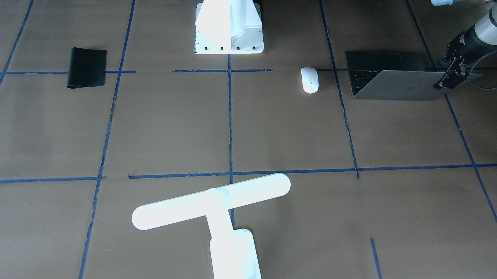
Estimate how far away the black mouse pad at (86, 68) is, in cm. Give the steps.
Edges: (68, 67), (105, 70)
True span ≈ 13.2 cm
Span in the image = sqrt((105 - 68)^2 + (70 - 67)^2) = 37 px
Focal length ≈ 270 px
Depth = focal length * true span / span in the image = 270 * 13.2 / 37 = 96.3 cm
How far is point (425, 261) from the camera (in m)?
0.756
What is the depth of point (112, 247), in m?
0.735
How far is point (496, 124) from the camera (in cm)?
95.7
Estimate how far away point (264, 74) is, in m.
1.001
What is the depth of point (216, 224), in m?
0.436
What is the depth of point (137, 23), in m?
1.073
